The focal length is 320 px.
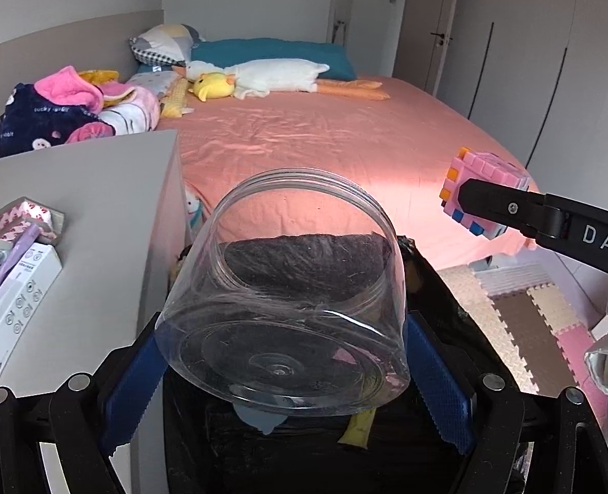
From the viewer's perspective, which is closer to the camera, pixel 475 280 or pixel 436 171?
pixel 436 171

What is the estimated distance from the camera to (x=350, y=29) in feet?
11.192

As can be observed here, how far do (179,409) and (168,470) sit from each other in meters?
0.066

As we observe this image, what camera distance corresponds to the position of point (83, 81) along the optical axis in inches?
18.47

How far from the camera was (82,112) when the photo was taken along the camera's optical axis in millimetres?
488

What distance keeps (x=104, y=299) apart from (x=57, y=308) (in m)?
0.044

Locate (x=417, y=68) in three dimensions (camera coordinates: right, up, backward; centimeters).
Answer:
(110.3, 168.6, -254.1)

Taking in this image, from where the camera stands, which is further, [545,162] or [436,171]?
[545,162]

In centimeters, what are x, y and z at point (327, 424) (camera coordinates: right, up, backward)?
(3.7, -26.0, -41.3)

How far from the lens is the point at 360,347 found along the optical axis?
0.092m

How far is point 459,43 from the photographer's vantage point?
2067mm

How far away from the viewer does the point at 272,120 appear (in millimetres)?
1202

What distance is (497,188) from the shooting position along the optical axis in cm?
13.0

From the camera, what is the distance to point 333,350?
9.5 cm

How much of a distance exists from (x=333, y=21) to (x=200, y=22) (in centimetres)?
126.4

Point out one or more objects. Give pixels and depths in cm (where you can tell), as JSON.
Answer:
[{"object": "zigzag-patterned box", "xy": [23, 220], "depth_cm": 20.9}, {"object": "clear plastic jar", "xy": [287, 302]}, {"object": "grey desk", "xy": [105, 220], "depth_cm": 27.1}, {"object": "black trash bag", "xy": [337, 477], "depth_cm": 35.1}, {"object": "white box", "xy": [3, 317]}]

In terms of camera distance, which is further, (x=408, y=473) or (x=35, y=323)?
(x=408, y=473)

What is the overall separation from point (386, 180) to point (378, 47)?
3.695m
